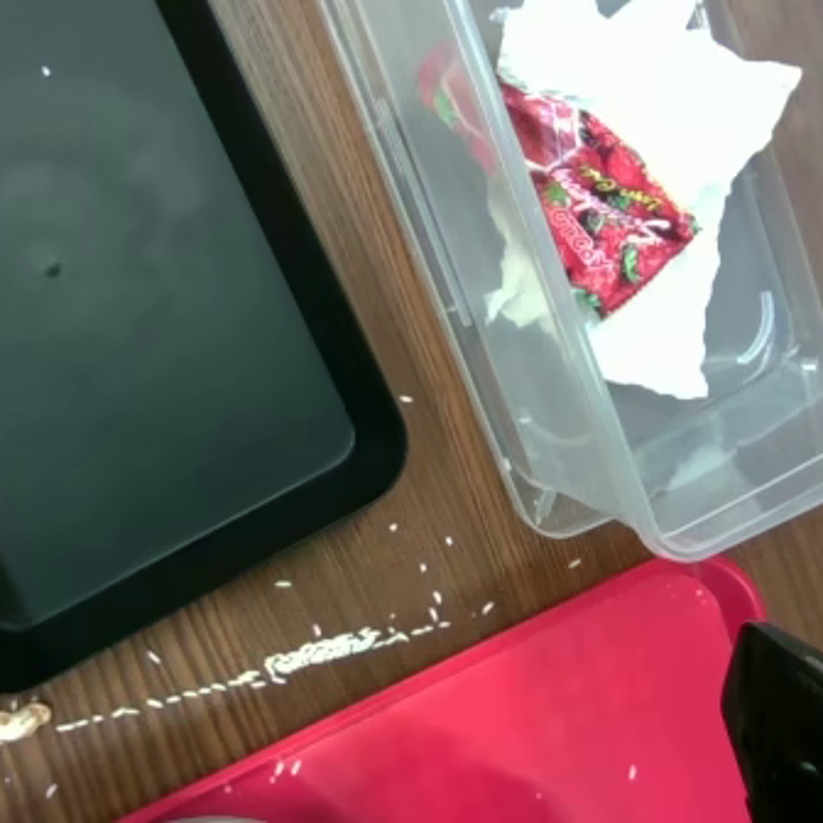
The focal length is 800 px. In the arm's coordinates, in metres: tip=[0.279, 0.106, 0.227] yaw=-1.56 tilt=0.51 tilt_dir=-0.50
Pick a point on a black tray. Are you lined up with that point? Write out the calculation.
Black tray: at (91, 405)
Going straight down, the gripper lands at: (187, 457)
Gap right in the picture: about -0.038 m
Gap up in the picture: about 0.021 m
Picture right, in the arm's axes = (cos(yaw), sin(yaw)) = (cos(-1.56), sin(-1.56)) = (0.011, -1.000)
Picture up, in the arm's axes = (-sin(yaw), cos(yaw)) = (1.000, 0.011)
Move = gap right * picture right + gap up * picture up = -0.038 * (0.011, -1.000) + 0.021 * (1.000, 0.011) = (0.021, 0.038) m
New position = tip + move = (0.279, 0.106) + (0.021, 0.038) = (0.300, 0.144) m
Length of the move = sqrt(0.021^2 + 0.038^2) = 0.043 m
Lined up (within 0.02 m)? 0.043 >= 0.02, so no
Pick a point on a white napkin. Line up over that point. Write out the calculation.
White napkin: at (691, 101)
Going straight down, the gripper lands at: (187, 457)
Gap right in the picture: about 0.207 m
Gap up in the picture: about 0.154 m
Picture right, in the arm's axes = (cos(yaw), sin(yaw)) = (cos(-1.56), sin(-1.56)) = (0.011, -1.000)
Picture up, in the arm's axes = (-sin(yaw), cos(yaw)) = (1.000, 0.011)
Move = gap right * picture right + gap up * picture up = 0.207 * (0.011, -1.000) + 0.154 * (1.000, 0.011) = (0.156, -0.205) m
New position = tip + move = (0.279, 0.106) + (0.156, -0.205) = (0.435, -0.099) m
Length of the move = sqrt(0.156^2 + (-0.205)^2) = 0.258 m
Already lined up (within 0.02 m)? 0.258 >= 0.02, so no
